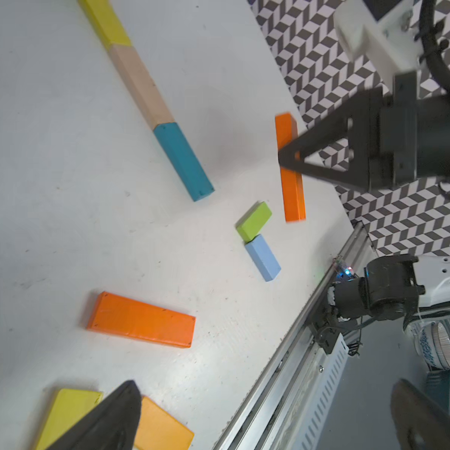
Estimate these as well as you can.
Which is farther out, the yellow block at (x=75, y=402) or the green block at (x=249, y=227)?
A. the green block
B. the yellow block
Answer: A. the green block
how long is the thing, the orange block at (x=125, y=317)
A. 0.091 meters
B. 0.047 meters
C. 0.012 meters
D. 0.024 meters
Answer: A. 0.091 meters
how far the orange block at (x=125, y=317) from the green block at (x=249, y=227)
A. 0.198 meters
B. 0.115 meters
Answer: A. 0.198 meters
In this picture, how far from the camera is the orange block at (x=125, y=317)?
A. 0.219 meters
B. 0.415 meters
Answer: A. 0.219 meters
